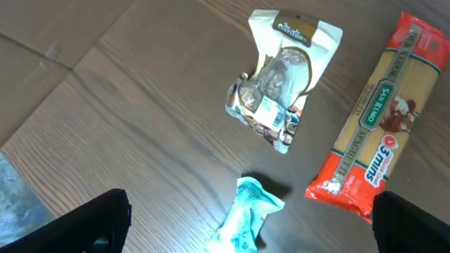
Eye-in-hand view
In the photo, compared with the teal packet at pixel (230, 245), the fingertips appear higher.
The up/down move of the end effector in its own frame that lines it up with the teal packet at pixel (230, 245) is 10 in down.
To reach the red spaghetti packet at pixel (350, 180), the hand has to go right.
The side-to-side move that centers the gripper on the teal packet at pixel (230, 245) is 1 in left.
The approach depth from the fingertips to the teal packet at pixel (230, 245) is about 7 in.
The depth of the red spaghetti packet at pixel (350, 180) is 15 in.
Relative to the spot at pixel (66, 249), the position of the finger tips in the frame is higher.
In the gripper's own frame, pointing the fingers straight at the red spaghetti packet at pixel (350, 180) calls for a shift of 5 in right and 7 in down.
